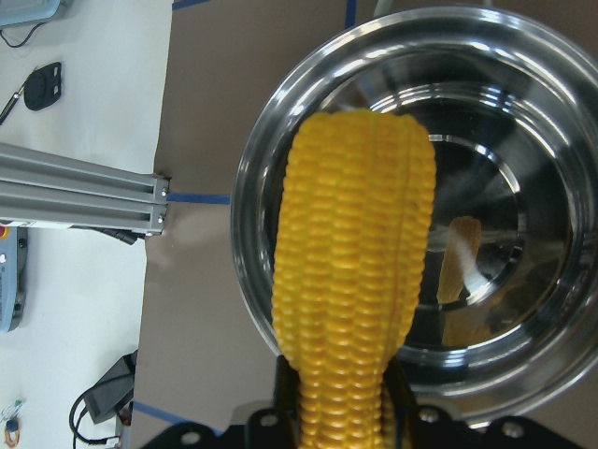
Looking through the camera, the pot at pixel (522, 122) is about 0.28 m away.
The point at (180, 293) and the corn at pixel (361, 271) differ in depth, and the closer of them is the corn at pixel (361, 271).
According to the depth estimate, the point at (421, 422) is 0.11 m from the camera.
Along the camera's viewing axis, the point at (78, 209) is 0.41 m out.
